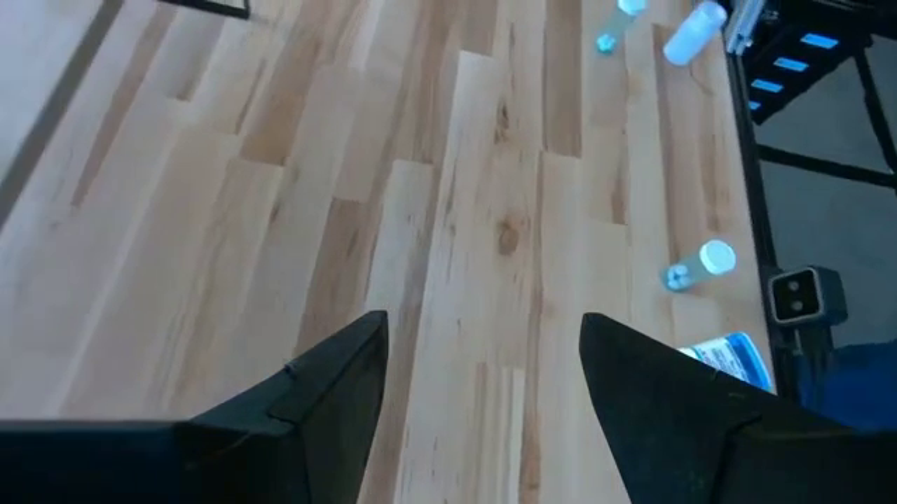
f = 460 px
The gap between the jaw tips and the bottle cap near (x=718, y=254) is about 12.5 in.
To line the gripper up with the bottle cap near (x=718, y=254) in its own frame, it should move 7.9 in to the right and 2.6 in down.
